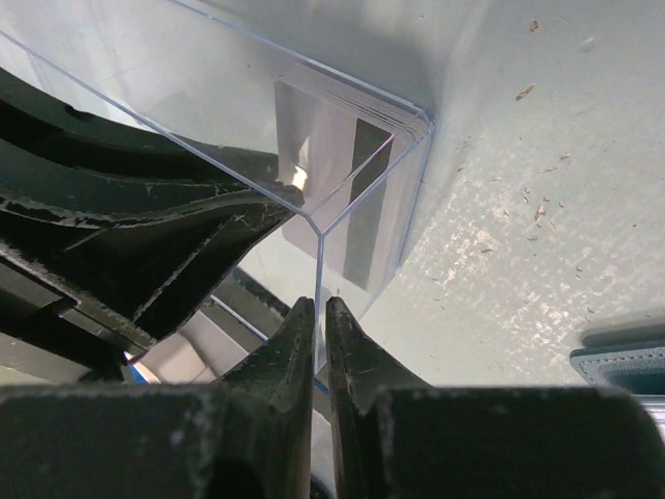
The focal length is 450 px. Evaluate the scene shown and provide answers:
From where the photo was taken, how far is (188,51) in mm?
203

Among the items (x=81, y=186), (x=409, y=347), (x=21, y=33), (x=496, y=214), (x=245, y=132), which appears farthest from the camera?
(x=21, y=33)

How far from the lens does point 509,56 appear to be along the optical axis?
0.119 m

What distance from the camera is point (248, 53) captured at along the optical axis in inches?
7.06

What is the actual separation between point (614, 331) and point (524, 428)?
14.8 centimetres

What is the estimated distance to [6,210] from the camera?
0.092m

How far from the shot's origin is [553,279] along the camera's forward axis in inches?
6.15

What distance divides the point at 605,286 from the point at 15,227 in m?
0.168

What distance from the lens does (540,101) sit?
0.121 meters

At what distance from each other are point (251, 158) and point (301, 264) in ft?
0.324

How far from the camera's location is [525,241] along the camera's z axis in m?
0.154

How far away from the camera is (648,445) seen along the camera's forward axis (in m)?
0.032

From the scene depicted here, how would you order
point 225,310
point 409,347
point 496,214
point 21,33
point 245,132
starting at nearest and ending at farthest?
point 496,214 → point 245,132 → point 409,347 → point 21,33 → point 225,310

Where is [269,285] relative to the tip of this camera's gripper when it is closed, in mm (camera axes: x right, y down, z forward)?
(-41, 8, 168)

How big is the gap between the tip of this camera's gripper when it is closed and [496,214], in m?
0.067

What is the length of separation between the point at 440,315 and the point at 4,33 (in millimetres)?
378

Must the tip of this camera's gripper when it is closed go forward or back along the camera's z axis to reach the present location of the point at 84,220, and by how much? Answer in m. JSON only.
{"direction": "back", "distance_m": 0.042}

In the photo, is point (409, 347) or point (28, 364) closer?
point (28, 364)

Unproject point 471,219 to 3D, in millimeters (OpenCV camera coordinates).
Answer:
(50, -11, 163)

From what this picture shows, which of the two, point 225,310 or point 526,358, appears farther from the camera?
point 225,310

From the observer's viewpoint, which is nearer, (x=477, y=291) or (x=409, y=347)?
(x=477, y=291)

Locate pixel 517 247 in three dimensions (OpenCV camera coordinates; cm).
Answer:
(6.5, -0.1, 15.7)

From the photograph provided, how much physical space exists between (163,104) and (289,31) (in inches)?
4.60

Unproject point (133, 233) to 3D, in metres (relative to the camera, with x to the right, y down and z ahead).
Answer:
(-0.061, -0.005, 0.136)

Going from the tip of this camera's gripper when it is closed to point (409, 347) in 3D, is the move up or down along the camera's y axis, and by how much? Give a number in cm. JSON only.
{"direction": "down", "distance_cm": 3.7}

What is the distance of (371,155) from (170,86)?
0.455 feet

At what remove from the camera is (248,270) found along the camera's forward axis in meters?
0.323
